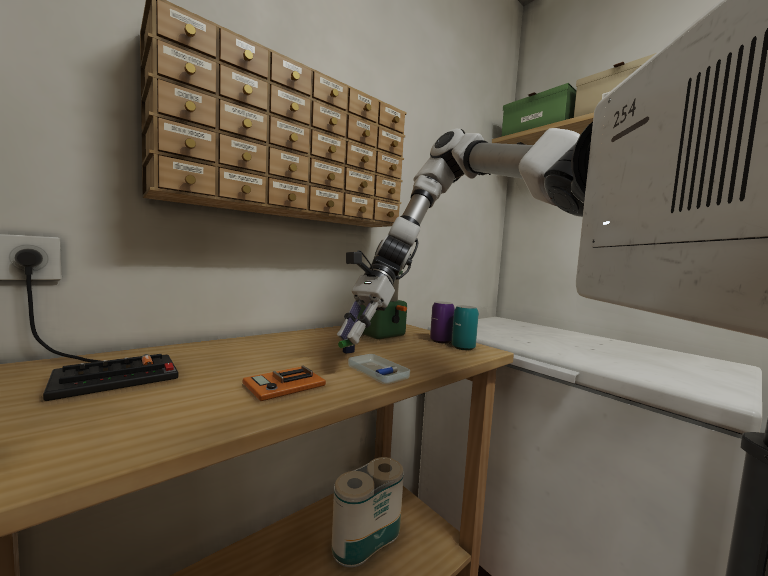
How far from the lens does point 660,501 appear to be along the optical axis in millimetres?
776

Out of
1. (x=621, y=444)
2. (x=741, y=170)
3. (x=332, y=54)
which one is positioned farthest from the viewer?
(x=332, y=54)

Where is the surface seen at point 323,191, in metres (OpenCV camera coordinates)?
(-0.156, -0.249, 0.840)

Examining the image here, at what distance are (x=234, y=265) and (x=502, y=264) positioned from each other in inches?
53.18

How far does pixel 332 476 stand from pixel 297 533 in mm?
225

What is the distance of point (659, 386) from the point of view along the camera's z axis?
77.6 centimetres

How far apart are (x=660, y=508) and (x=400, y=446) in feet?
2.81

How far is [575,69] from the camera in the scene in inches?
57.18

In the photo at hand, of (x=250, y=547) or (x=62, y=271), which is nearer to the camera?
(x=62, y=271)

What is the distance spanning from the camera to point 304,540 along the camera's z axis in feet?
3.05

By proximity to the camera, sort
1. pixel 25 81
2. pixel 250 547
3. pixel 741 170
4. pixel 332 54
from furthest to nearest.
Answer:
pixel 332 54 > pixel 250 547 > pixel 25 81 > pixel 741 170

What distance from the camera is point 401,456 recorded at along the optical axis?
4.566ft

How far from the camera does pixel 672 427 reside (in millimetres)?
757

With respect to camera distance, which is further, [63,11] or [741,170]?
[63,11]

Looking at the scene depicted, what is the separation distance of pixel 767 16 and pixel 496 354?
2.433 ft

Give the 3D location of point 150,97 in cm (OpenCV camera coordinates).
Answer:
(-45.4, -37.0, 63.2)

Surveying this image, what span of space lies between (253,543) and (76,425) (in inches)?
28.71

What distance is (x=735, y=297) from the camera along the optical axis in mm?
213

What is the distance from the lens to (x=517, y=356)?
102.3 centimetres

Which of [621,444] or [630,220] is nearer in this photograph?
[630,220]

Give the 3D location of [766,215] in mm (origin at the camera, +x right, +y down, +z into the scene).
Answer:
(230, -44, 196)

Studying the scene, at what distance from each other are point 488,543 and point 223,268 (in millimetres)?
1256

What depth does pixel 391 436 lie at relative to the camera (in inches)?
48.00
